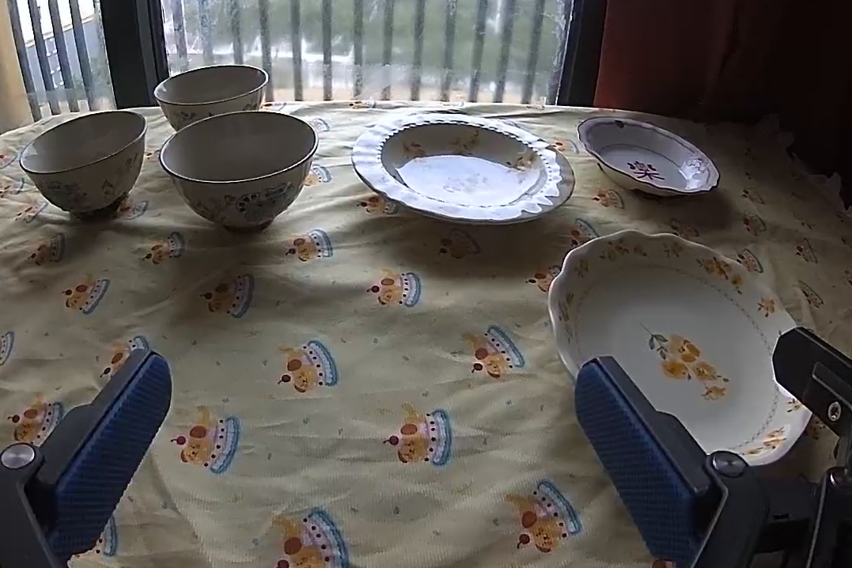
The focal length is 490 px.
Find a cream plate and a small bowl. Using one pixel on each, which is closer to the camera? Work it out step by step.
Cream plate: at (454, 166), depth ≈ 47.8 cm
Small bowl: at (208, 166), depth ≈ 39.8 cm
Depths: 39.8 < 47.8
Closer to the camera: small bowl
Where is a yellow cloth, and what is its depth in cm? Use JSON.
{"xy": [274, 541], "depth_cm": 19.1}
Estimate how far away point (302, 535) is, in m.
0.195
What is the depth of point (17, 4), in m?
1.875
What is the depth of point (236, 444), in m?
0.236
